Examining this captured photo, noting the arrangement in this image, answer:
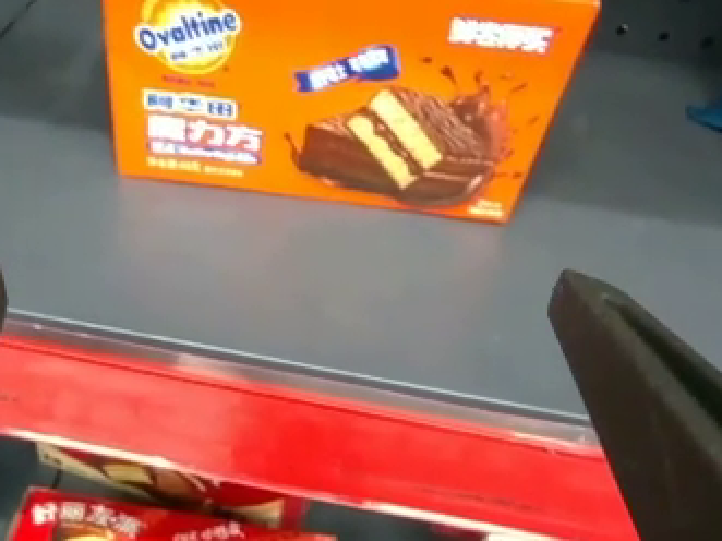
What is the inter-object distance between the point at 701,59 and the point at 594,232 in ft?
0.699

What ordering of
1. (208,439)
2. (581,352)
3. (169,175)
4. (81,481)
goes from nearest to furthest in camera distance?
(581,352) → (208,439) → (169,175) → (81,481)

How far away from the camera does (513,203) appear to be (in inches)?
13.60

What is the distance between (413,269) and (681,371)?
7.79 inches

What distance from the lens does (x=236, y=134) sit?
29.5cm

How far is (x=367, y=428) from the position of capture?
0.827 ft

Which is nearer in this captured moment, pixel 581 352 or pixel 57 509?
pixel 581 352

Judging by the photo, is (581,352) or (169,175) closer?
(581,352)

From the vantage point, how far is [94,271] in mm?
266

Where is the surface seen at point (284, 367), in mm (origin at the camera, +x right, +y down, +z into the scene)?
(-28, 35, 251)

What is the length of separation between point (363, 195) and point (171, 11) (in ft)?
0.365

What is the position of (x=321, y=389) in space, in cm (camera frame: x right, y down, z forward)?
(-1.5, 4.2, 25.1)

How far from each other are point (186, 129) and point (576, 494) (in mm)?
203

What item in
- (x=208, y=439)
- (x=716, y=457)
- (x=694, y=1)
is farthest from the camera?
(x=694, y=1)

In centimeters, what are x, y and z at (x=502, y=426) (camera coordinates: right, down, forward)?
(4.7, 5.4, 25.5)

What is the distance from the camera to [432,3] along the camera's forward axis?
0.858 ft

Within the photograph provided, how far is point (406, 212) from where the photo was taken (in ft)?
1.071

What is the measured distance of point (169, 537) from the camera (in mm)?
506

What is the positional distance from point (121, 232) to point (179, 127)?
50 millimetres

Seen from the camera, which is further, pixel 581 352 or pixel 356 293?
pixel 356 293

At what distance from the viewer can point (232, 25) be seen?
0.262 meters

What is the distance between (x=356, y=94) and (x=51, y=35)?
21.0 cm

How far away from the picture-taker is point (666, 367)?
0.350ft
